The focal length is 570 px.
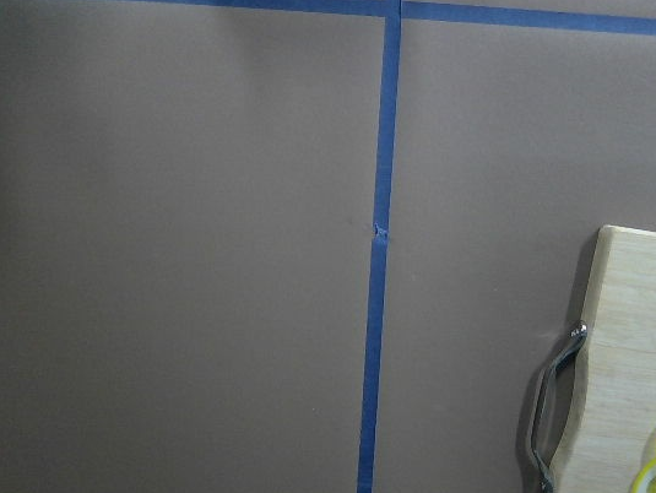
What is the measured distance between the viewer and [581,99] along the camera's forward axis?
0.350 meters

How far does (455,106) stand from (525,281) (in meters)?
0.120

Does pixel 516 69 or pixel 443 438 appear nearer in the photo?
pixel 516 69

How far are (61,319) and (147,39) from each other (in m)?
0.183

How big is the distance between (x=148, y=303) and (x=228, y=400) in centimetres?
8.1

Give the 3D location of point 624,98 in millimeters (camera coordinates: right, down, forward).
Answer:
(185, -92, 349)

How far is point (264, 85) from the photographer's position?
353 millimetres

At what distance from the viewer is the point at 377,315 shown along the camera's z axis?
1.202 ft

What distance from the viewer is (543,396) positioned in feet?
1.192

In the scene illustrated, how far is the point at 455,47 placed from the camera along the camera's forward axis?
1.143 ft

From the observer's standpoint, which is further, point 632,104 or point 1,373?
point 1,373

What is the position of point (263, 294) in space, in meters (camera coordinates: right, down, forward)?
(-0.041, 0.031, 0.366)

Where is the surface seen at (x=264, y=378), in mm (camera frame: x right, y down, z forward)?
(-41, 86, 372)

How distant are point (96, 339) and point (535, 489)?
306 mm

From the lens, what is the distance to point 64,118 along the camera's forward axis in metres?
0.357

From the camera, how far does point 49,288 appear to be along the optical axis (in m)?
0.368

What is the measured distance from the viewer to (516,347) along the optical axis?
0.366 meters

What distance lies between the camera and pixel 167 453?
14.87 inches

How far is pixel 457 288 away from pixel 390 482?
13.8cm

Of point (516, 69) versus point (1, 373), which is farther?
point (1, 373)

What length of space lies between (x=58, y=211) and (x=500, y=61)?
29.0 cm
